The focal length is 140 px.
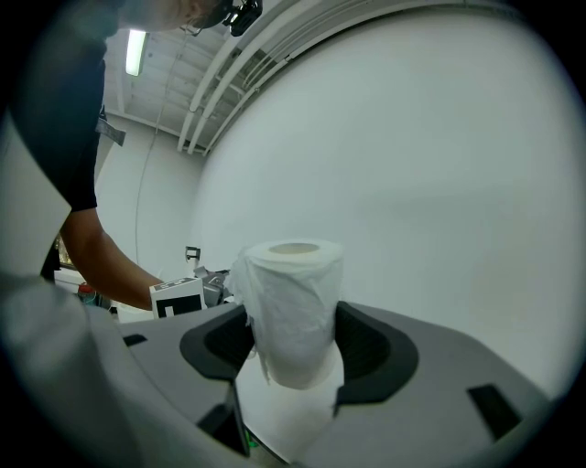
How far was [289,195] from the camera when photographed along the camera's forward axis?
41.1cm

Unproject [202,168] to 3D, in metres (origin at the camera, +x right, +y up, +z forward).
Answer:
(-1.500, 1.065, 1.910)

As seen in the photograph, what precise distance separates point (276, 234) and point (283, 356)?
0.35m

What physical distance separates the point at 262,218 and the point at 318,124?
37.6 cm

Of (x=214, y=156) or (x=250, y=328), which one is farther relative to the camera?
(x=214, y=156)

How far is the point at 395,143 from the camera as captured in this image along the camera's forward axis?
0.23 metres

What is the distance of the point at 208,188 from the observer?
1.23 meters

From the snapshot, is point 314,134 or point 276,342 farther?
point 314,134

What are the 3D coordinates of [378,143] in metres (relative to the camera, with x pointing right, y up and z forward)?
(0.192, 0.206, 0.252)

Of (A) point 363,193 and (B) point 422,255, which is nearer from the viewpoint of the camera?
(B) point 422,255

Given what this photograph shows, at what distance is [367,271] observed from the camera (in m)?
0.24

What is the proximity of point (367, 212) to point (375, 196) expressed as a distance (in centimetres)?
3.8

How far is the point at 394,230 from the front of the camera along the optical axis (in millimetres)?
217

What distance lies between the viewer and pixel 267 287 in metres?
0.08

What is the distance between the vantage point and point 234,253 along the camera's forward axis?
0.59m

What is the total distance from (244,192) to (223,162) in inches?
27.02

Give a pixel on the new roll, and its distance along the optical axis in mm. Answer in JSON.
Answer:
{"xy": [293, 303], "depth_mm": 76}

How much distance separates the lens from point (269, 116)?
651mm
